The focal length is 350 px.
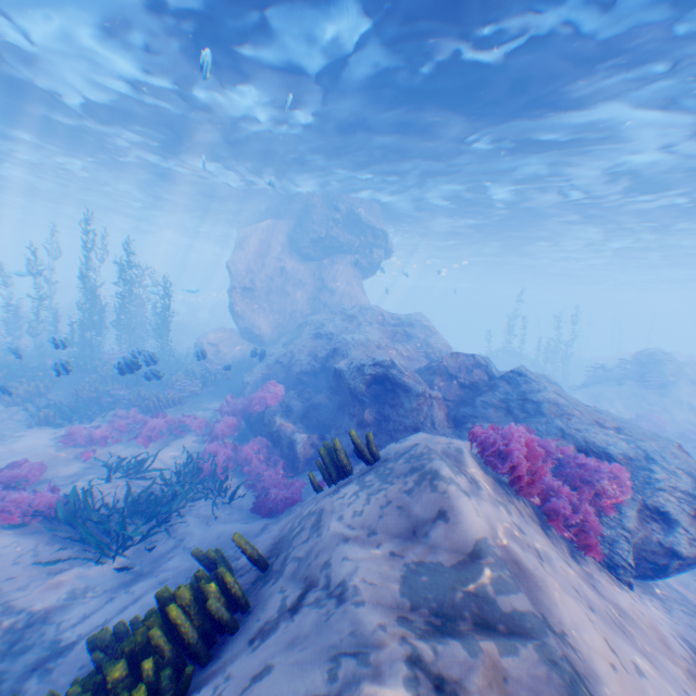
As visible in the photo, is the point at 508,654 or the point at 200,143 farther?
the point at 200,143

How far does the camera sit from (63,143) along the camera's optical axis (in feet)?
63.1

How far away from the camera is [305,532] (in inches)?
182

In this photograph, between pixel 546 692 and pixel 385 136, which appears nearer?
pixel 546 692

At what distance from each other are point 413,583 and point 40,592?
6499 mm

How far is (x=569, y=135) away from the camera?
1343 cm

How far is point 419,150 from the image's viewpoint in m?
15.9

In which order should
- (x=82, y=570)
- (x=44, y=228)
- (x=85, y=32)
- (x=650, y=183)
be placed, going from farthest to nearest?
(x=44, y=228), (x=650, y=183), (x=85, y=32), (x=82, y=570)

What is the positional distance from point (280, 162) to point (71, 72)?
891 cm

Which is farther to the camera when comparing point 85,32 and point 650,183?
point 650,183

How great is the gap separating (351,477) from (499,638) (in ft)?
11.5

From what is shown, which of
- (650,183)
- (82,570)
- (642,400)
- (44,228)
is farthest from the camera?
(44,228)

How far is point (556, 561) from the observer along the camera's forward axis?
4.21m

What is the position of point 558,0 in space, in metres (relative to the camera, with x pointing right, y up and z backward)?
(4.84, 7.99, -8.00)

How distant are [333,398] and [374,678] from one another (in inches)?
386

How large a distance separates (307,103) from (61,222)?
49.0 meters

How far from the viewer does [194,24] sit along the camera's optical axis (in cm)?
981

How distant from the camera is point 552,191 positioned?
19062 millimetres

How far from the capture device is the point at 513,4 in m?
8.22

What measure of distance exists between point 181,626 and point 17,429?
13392 millimetres

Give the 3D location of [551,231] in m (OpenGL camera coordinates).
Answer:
(15.58, 8.93, -26.59)

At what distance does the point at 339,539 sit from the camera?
3.92 meters

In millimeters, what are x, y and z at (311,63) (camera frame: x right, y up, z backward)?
(-1143, 8919, -10914)
